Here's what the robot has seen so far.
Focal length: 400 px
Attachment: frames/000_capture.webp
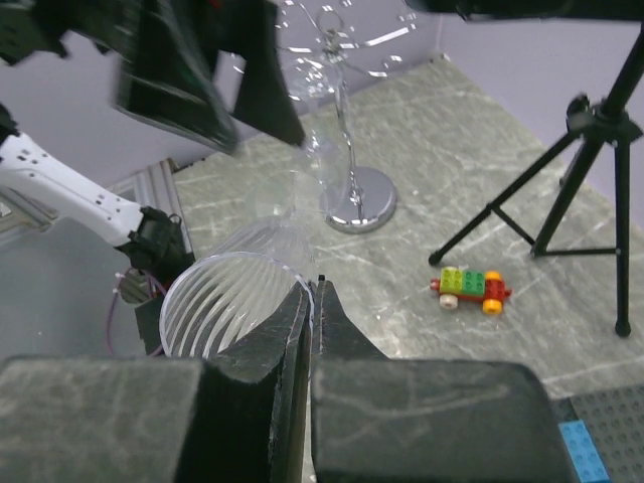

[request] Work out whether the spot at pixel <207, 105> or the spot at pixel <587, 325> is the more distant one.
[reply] The spot at pixel <587, 325>
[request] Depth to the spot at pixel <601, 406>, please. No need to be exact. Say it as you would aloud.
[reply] Fifty centimetres
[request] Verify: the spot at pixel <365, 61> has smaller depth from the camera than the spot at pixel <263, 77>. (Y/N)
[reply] N
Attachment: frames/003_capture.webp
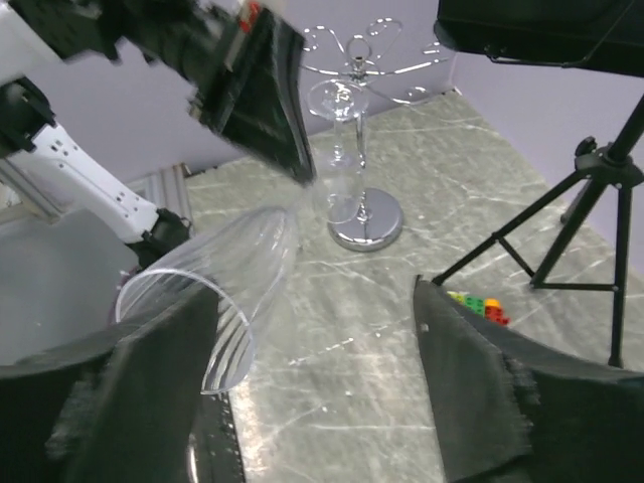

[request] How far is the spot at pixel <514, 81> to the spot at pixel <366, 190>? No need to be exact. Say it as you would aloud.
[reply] Thirty-eight centimetres
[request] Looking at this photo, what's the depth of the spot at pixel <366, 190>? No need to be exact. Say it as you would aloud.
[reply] Eighty centimetres
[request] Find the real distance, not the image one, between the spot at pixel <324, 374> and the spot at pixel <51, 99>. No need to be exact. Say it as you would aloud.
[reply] Seventy centimetres
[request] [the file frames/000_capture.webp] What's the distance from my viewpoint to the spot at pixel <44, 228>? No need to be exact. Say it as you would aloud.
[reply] Eighty-six centimetres
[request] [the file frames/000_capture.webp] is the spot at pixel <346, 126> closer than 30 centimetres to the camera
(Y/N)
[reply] N
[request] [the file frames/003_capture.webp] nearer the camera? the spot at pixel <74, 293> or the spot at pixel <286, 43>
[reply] The spot at pixel <286, 43>
